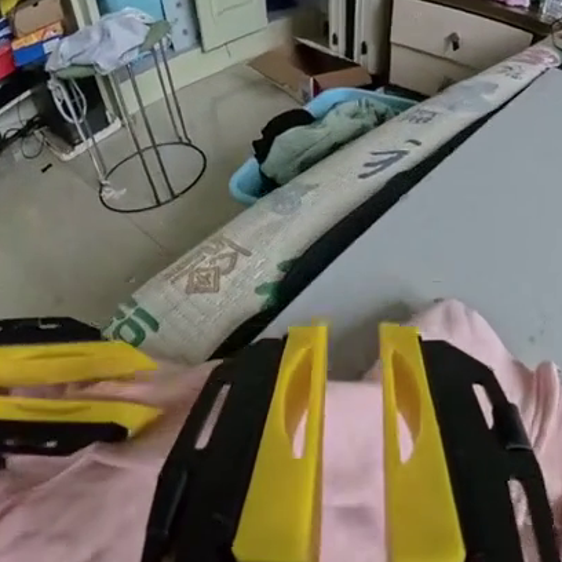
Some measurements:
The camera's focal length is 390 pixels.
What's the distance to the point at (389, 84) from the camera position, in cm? 147.9cm.
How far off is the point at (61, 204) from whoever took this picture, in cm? 142.6cm.
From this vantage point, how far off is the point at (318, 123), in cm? 85.9cm.
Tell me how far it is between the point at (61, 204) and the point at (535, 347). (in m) 1.620m.
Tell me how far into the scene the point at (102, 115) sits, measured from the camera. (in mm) 1667mm.
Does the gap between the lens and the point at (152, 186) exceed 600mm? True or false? True.
